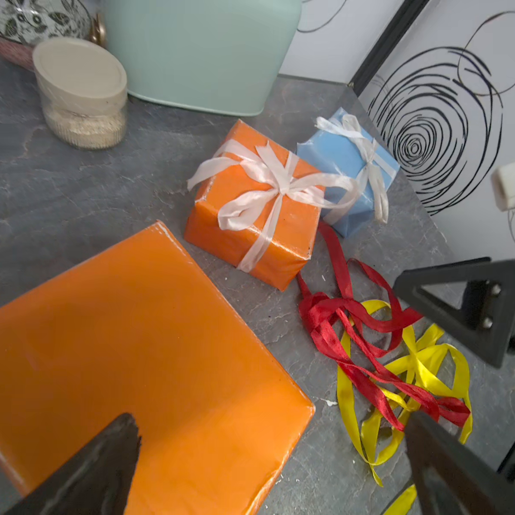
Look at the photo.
Starting from the centre of the picture, which direction leads away from the jar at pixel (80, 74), left or right? Answer: right
From the camera's view, a person staring at the red ribbon at pixel (322, 310) hears 'look at the jar'. Which way do they turn, right or left? Answer: left
